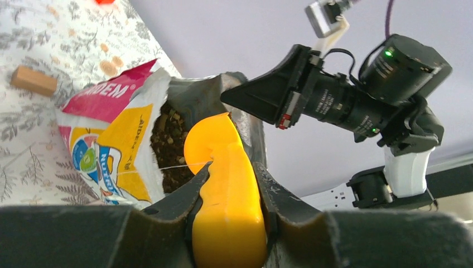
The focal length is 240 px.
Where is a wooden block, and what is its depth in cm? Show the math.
Pixel: (32, 80)
Edges: (31, 90), (37, 71)
Apparent span = √((37 − 31)² + (90 − 71)²) = 20 px
Actual span ≈ 3.1 cm
Distance = focal length × actual span / apparent span = 240 × 3.1 / 20 = 37.2 cm
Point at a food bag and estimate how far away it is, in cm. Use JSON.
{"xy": [109, 114], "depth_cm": 30.0}
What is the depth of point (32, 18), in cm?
42.7
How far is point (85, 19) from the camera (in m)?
0.53
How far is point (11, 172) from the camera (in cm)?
32.1
